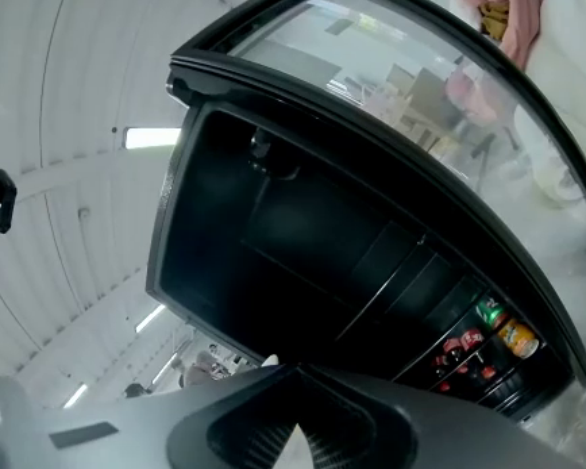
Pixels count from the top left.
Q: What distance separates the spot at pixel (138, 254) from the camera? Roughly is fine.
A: 105 inches
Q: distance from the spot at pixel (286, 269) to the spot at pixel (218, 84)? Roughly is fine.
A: 19 inches
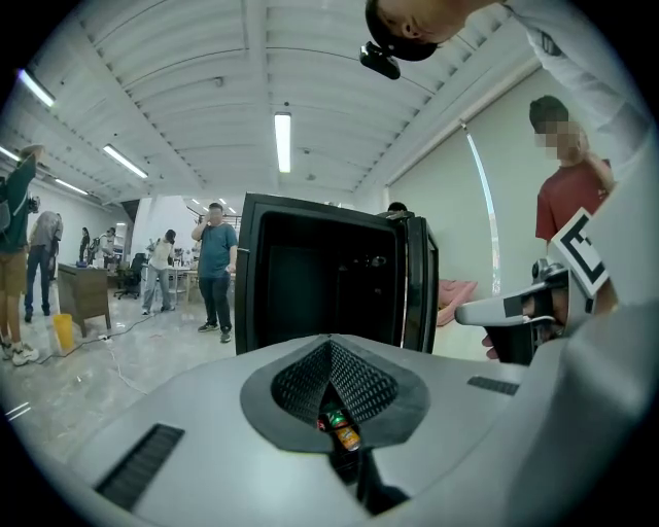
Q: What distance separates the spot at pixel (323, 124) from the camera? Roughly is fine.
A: 69 inches
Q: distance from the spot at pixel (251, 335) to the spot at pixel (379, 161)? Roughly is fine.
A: 125 inches
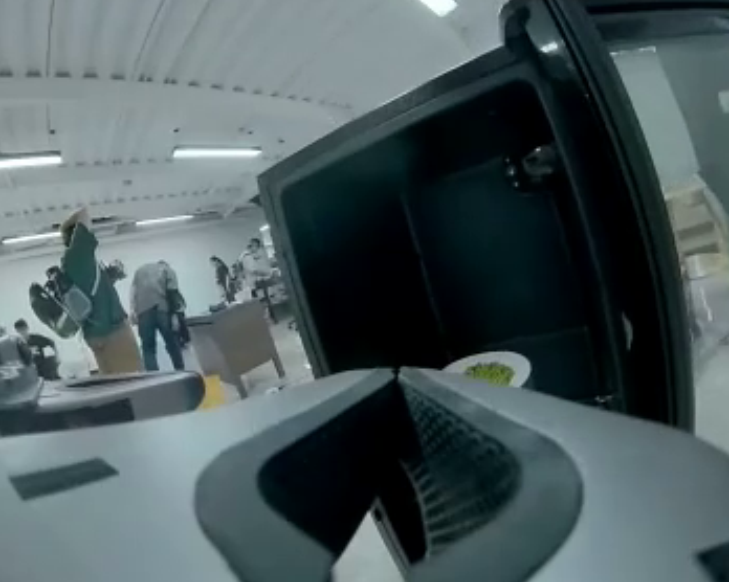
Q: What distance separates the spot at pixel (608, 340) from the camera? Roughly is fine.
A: 9 inches
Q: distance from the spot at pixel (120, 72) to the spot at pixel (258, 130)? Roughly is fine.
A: 81 inches
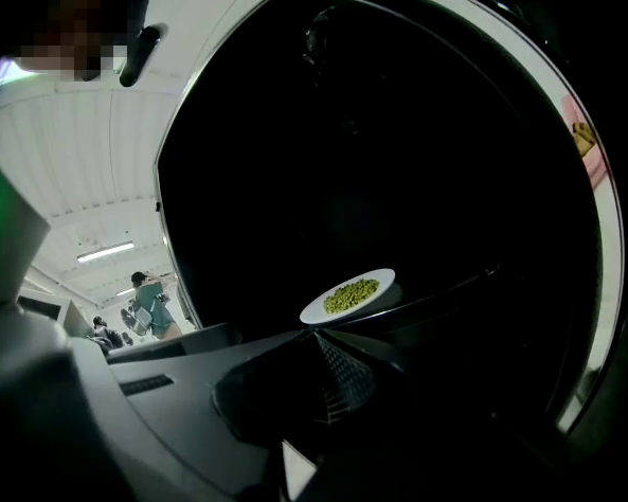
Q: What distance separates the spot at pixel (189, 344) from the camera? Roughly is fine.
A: 3 inches
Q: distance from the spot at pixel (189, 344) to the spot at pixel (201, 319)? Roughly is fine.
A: 5 inches
